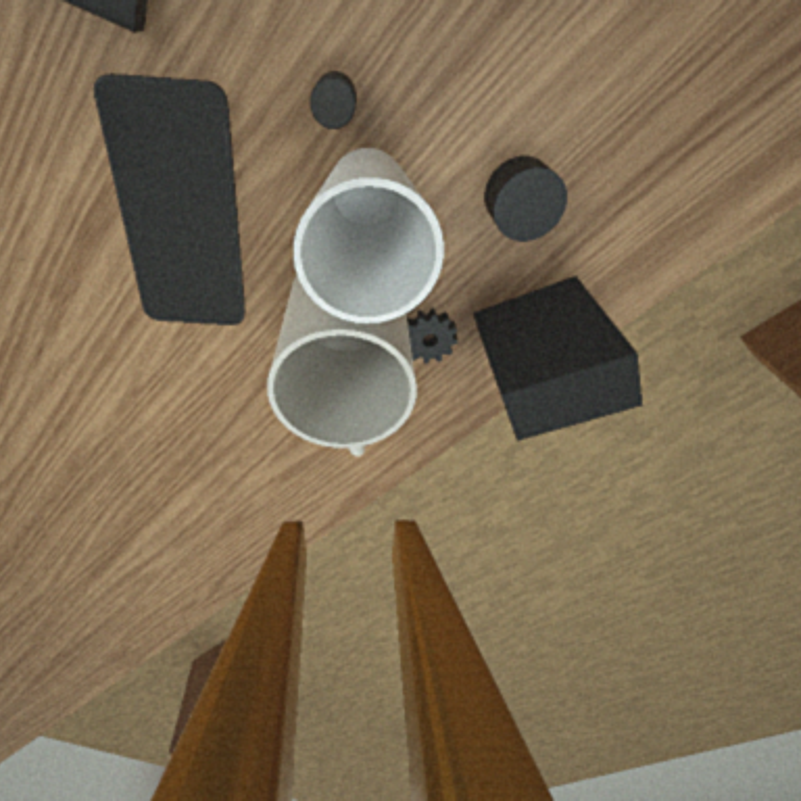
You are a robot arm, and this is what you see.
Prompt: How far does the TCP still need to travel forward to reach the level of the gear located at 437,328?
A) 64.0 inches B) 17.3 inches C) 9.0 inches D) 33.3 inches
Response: C

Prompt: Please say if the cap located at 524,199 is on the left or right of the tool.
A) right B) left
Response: A

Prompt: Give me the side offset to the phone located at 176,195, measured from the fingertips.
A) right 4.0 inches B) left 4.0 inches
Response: B

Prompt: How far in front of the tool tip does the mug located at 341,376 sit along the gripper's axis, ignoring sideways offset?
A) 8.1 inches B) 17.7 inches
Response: A

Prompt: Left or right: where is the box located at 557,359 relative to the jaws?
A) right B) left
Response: A

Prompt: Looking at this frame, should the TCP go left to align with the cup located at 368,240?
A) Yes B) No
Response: B

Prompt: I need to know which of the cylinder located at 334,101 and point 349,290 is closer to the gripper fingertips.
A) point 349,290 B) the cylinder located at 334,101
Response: A

